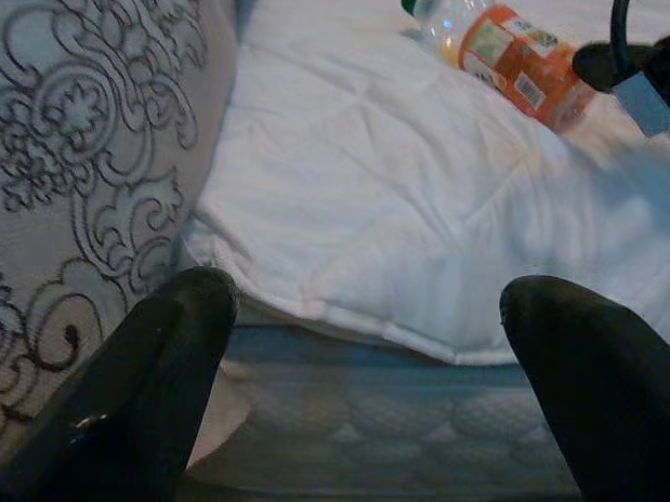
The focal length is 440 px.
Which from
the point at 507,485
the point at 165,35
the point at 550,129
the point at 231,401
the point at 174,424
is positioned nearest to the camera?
the point at 174,424

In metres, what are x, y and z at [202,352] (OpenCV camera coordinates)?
(-0.024, 0.018, 0.080)

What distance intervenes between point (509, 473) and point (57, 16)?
1.392 ft

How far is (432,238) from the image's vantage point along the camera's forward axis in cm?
24.3

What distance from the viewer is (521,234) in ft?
0.836

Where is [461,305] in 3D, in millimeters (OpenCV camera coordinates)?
(68, 29, 238)

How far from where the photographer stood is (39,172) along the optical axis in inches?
6.10

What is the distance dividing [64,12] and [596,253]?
0.924 feet

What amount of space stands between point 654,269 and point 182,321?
278mm

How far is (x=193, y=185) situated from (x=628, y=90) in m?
0.236

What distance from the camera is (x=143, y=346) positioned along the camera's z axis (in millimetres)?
66

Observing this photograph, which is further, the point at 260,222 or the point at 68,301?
the point at 260,222

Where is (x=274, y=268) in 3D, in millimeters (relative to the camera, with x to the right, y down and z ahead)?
(-30, 9, 219)

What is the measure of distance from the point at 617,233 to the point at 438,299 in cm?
12.0

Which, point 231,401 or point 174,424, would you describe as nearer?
point 174,424

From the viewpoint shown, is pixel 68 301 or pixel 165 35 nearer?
pixel 68 301

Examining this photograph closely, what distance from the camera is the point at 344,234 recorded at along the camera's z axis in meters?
0.234

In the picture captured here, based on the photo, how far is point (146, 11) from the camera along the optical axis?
20.2cm

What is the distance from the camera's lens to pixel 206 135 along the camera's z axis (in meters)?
0.256

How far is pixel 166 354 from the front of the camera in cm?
6.6

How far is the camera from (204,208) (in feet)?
0.764

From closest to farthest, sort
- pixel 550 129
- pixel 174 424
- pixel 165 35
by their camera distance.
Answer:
pixel 174 424 < pixel 165 35 < pixel 550 129

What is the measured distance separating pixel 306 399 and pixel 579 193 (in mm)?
210
